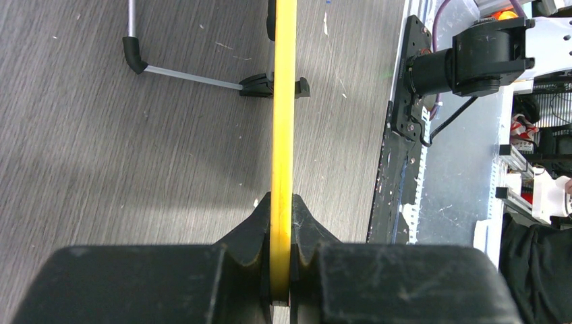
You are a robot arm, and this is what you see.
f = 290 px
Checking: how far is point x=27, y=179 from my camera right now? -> 18.3 cm
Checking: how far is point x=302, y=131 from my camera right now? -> 33.1 cm
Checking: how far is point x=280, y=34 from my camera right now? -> 8.1 cm
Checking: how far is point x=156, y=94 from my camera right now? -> 23.1 cm
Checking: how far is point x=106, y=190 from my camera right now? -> 20.9 cm
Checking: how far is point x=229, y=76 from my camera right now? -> 27.1 cm
